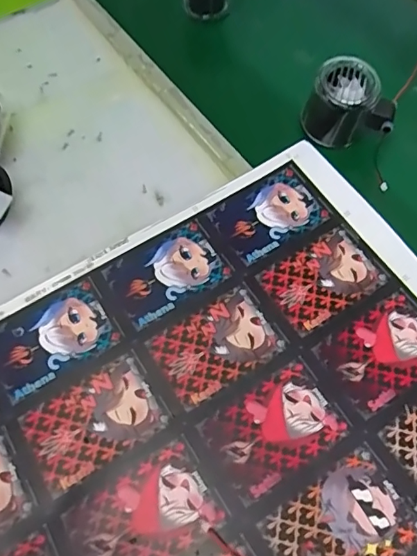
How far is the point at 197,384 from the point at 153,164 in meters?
0.20

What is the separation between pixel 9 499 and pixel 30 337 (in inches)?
4.06

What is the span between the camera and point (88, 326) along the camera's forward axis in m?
0.35

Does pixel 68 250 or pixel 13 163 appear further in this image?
pixel 13 163

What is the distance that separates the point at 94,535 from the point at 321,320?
0.637ft

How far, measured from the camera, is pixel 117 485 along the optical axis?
0.30 meters

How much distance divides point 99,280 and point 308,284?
15.3cm

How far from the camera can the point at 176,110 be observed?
0.47 metres

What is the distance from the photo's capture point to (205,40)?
0.58m

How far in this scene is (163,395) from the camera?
33.0cm

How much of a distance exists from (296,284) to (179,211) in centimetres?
11.0

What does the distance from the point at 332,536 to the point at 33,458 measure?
0.18 metres

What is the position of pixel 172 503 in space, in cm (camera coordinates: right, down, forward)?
(-2.1, 13.2, 29.9)

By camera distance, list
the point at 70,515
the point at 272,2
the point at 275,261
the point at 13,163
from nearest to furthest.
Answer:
the point at 70,515 < the point at 275,261 < the point at 13,163 < the point at 272,2

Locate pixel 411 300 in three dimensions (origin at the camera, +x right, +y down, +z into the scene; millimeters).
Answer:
(145, 16, 353)

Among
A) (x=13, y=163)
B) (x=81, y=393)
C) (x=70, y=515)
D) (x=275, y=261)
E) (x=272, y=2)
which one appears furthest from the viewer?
(x=272, y=2)

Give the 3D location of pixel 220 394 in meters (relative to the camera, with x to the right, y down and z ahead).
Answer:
(0.008, 0.076, 0.329)

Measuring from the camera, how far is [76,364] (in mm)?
345

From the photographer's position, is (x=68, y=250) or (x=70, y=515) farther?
(x=68, y=250)

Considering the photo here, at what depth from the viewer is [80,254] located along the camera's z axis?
38.4cm

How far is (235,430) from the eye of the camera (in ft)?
1.04

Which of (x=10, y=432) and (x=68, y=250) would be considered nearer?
(x=10, y=432)

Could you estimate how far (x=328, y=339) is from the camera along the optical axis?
34.2 centimetres
